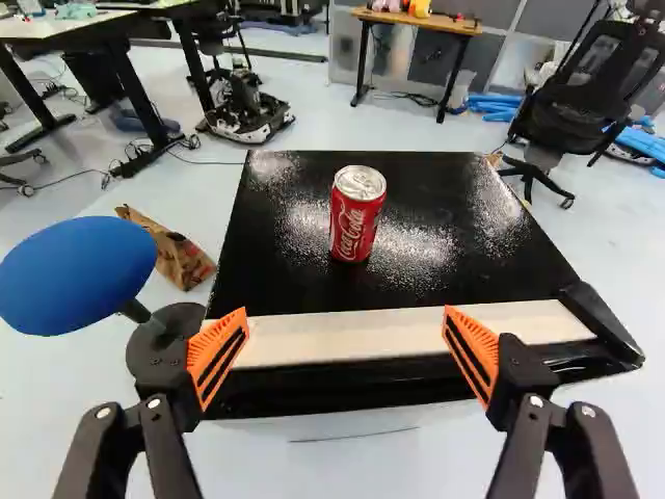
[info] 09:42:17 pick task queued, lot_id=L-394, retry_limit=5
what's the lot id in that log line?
L-394
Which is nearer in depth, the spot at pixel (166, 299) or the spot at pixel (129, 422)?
the spot at pixel (129, 422)
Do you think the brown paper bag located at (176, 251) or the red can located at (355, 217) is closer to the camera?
the red can
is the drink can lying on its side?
no, it's standing upright.
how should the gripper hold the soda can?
grip it gently around the middle and keep it upright so it doesn't get dented or spill.
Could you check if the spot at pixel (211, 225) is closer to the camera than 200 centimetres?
yes
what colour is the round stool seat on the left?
the stool seat is blue.
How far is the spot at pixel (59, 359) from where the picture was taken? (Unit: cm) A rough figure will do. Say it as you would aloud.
ninety-three centimetres
